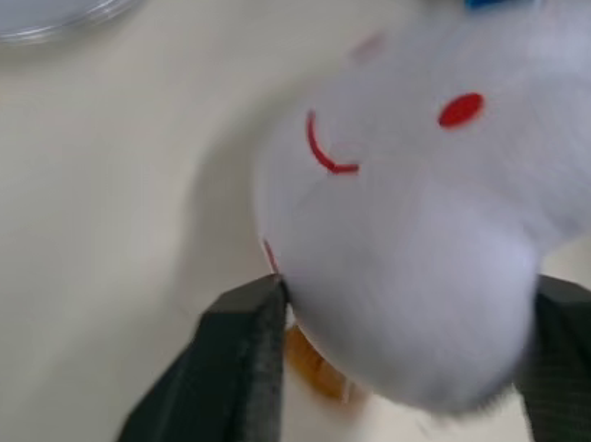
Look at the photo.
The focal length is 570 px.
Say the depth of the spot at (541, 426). 7.7 cm
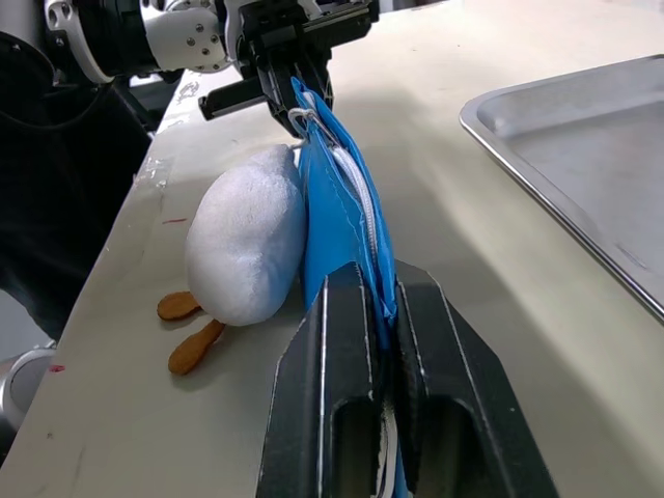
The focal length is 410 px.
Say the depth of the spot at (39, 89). 29.4 cm
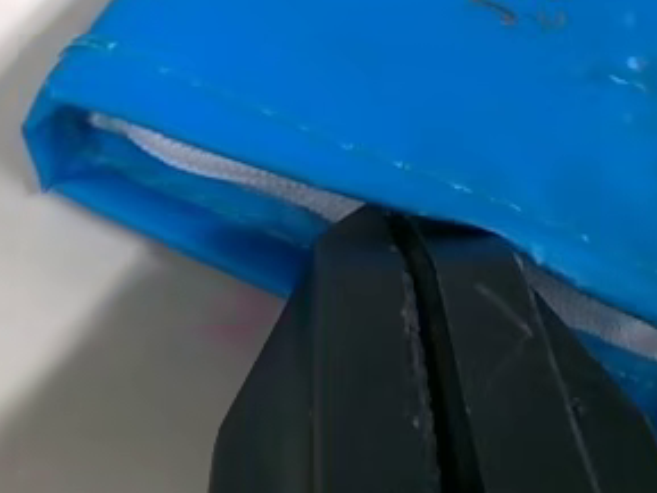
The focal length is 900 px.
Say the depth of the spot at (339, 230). 8.6 cm
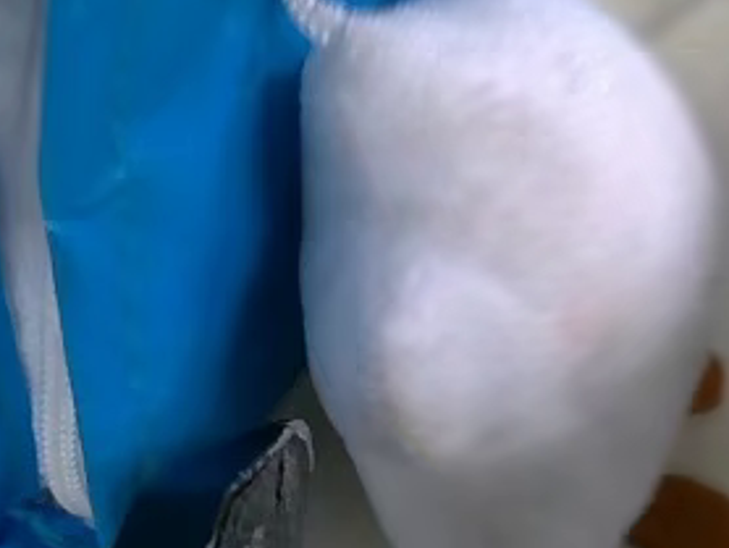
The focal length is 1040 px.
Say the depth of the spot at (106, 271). 9.0 cm
